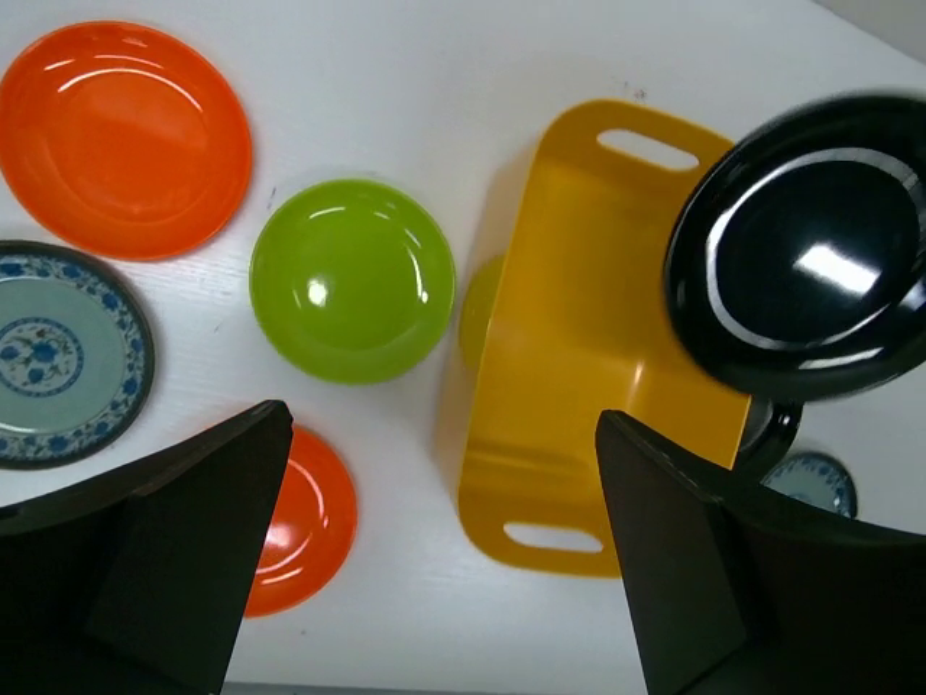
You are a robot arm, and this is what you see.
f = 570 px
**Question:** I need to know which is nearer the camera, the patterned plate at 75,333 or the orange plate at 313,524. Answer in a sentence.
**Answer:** Of the patterned plate at 75,333 and the orange plate at 313,524, the lower depth value goes to the patterned plate.

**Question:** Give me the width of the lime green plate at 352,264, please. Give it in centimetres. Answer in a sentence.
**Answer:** Width-wise, the lime green plate at 352,264 comes in at 15.0 centimetres.

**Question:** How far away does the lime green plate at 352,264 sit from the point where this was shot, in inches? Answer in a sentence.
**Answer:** Relative to the camera, the lime green plate at 352,264 sits at a depth of 16.9 inches.

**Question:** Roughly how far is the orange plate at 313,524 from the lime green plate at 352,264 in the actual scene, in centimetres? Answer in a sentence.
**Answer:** A string stretched from the orange plate at 313,524 to the lime green plate at 352,264 would measure 20.4 centimetres.

